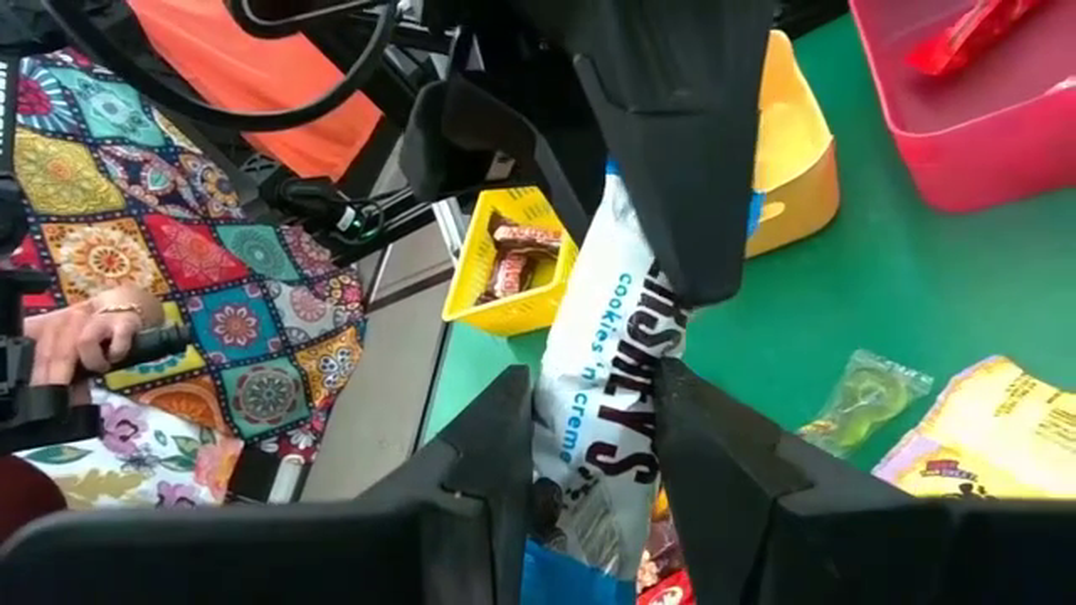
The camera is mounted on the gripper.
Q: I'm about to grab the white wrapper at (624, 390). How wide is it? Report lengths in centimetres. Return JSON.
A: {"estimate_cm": 2.1}
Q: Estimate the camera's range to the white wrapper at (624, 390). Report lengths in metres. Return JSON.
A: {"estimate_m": 0.098}
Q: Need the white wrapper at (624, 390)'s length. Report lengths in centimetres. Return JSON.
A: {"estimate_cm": 6.2}
